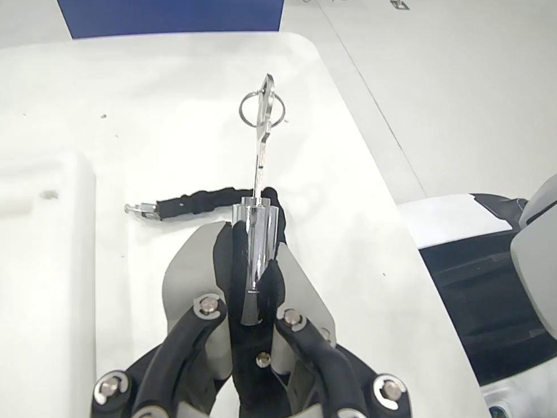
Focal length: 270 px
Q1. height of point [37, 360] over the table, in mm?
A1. 26 mm

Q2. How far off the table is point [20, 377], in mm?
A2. 25 mm

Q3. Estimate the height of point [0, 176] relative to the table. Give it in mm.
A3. 27 mm

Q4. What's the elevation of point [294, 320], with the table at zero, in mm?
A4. 188 mm

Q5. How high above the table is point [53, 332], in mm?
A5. 26 mm

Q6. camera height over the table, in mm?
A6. 272 mm

